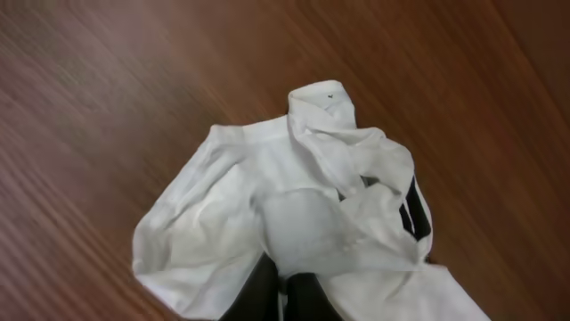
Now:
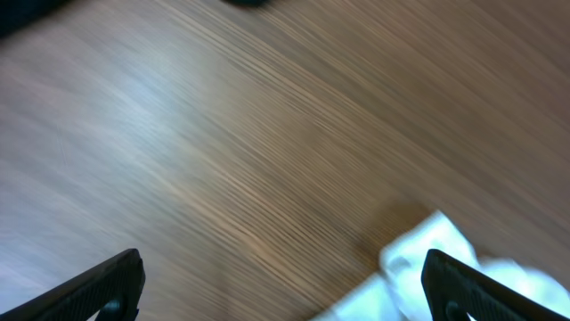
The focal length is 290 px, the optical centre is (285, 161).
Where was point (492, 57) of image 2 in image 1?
[432, 46]
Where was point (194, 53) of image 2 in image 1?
out of view
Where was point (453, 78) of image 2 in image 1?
[402, 50]
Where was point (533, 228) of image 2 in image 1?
[435, 172]
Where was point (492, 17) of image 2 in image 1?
[437, 18]
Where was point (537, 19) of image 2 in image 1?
[467, 30]
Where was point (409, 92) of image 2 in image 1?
[369, 49]
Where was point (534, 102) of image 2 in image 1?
[454, 86]
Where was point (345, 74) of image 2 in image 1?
[325, 21]
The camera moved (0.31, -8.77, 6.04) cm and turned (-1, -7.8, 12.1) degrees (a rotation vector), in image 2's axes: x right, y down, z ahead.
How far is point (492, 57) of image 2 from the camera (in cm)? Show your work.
Same point in image 1: (432, 46)
Lens distortion: small
Without the rotation = (432, 46) rotated by (1, 7.8, -12.1) degrees = (455, -4)
Shift in y = -4 - 57 = -61 px
Pixels from centre = -4 - 161 = -165 px
Depth = (focal length · move down - pixels from centre · move ahead) / shift = (290 · (-8.77) - (-165) · 6.04) / (-61) = (-2543.3 - (-996.6)) / (-61) = -1546.7 / (-61) = 25.4 cm
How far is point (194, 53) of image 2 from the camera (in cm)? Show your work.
Same point in image 1: out of view, so can't triangulate
Depth ≈ 19.9 cm
